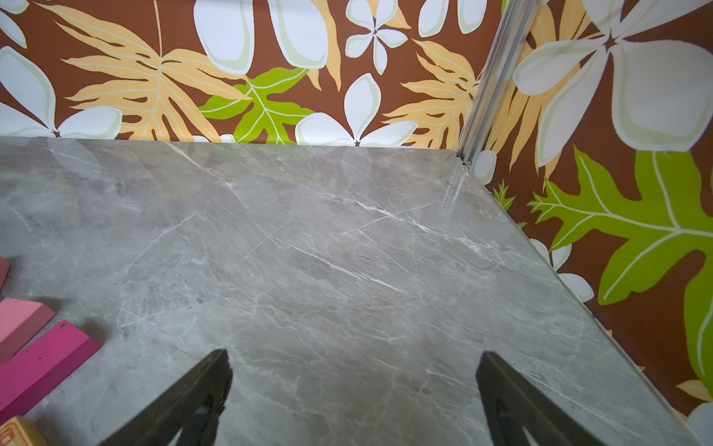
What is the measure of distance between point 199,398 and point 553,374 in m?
0.245

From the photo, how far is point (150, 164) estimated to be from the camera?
1.153 feet

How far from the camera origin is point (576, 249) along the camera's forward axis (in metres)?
0.311

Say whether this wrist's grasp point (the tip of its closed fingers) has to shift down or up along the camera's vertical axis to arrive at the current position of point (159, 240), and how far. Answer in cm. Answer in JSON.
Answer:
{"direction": "up", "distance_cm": 3.3}

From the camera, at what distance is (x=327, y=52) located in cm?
39.3

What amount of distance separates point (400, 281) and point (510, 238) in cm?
16.2

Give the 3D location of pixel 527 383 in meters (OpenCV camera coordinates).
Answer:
(0.053, 0.046, 0.076)

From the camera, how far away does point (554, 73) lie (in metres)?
0.340

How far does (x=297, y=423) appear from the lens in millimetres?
160

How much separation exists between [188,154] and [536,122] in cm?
52.5

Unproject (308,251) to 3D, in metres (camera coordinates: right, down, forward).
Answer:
(-0.048, 0.028, 0.264)

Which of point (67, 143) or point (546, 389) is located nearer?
point (546, 389)

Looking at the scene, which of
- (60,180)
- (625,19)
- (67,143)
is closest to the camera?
(625,19)

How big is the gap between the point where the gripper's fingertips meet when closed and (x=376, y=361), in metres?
0.109

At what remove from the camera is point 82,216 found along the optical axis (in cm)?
27.0

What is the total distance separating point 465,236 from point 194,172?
370 millimetres

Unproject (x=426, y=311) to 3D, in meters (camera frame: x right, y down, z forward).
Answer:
(0.065, 0.075, 0.226)

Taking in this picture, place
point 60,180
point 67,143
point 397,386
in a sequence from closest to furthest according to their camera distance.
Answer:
point 397,386 < point 60,180 < point 67,143

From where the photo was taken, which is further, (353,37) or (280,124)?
(280,124)

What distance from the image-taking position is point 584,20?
11.89 inches

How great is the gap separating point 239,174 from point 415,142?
333 millimetres

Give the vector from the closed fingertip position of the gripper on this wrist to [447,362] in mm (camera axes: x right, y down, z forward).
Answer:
(72, 51, 100)

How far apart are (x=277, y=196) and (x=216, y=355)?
0.838 ft

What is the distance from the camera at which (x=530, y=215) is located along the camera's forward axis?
383 mm

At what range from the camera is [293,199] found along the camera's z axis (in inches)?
12.84

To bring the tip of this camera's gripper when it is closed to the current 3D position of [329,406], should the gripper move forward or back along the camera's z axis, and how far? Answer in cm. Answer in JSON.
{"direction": "forward", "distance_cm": 7.3}
